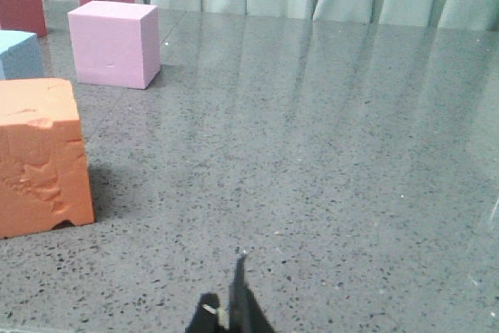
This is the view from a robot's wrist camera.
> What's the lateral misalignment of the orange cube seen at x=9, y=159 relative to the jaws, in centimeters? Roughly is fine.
10 centimeters left.
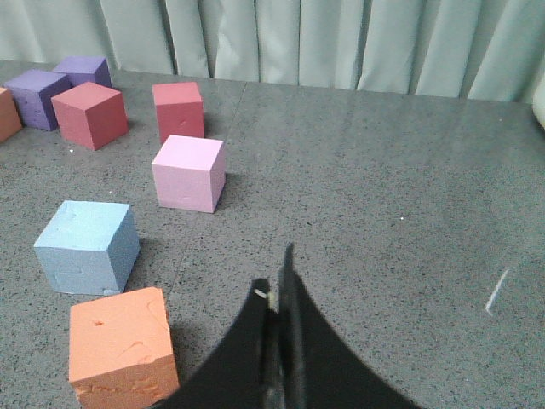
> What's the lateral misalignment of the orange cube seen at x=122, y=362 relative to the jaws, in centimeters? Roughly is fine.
10 centimeters left.
